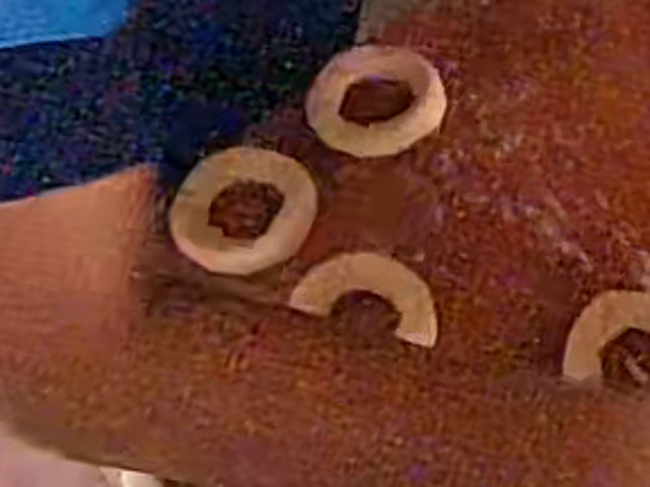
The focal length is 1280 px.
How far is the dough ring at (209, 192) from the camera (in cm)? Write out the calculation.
Edges: (169, 213), (317, 213)
True size ≈ 7.9 cm
Size in the image = 317 - 169 = 148 px
Depth = focal length · true size / size in the image = 1280 · 7.9 / 148 = 68.3 cm
